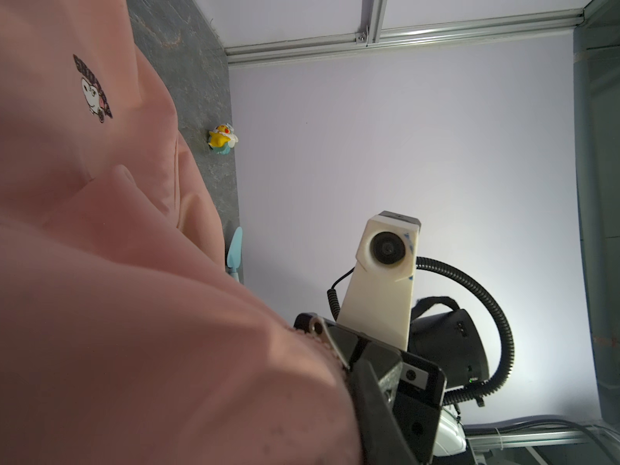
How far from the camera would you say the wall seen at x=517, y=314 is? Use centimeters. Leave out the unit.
67.5

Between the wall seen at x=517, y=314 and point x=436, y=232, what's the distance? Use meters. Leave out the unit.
0.307

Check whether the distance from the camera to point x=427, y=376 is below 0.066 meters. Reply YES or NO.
NO.

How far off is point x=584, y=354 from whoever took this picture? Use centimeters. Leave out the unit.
65.6

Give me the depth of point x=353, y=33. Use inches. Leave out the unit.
26.8

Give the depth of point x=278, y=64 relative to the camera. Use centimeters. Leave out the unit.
72.7

